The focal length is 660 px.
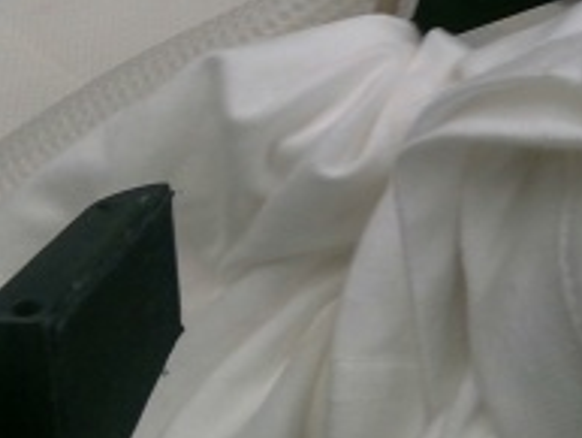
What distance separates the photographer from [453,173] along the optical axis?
0.080 metres

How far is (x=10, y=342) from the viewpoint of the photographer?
67mm

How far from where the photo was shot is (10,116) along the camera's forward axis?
283 millimetres

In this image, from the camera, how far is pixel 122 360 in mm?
82

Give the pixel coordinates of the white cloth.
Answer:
[493, 276]

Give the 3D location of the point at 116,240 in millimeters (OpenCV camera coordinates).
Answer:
(-21, 2, 83)

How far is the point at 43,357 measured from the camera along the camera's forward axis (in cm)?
6.6

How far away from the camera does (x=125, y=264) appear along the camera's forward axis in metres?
0.082

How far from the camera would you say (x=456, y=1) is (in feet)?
0.490

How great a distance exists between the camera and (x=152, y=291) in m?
0.090

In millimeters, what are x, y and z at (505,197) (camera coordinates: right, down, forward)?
(26, -3, 79)

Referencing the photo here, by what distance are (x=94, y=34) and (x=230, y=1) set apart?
0.221 ft
